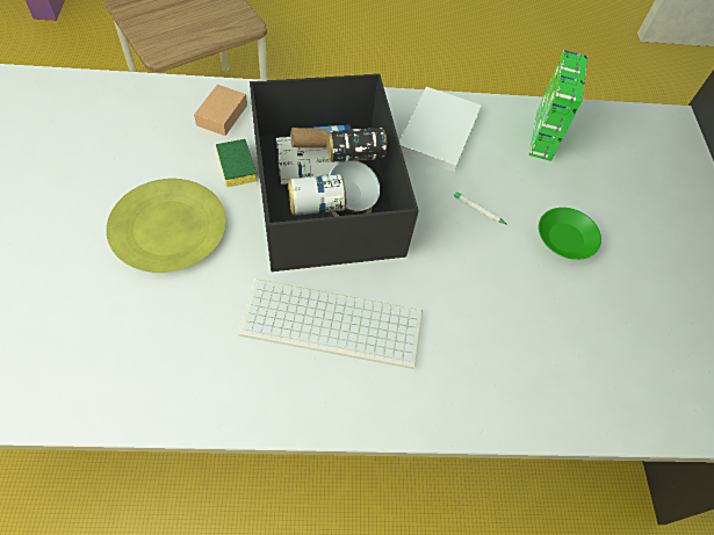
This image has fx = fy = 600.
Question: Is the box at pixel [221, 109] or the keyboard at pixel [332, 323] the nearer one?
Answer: the keyboard

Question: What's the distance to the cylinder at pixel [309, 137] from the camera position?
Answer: about 1.31 m

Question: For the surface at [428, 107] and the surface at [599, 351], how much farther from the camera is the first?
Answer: about 0.30 m

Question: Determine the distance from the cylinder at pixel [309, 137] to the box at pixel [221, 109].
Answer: about 0.30 m

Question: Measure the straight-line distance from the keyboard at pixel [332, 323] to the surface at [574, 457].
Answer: about 0.53 m

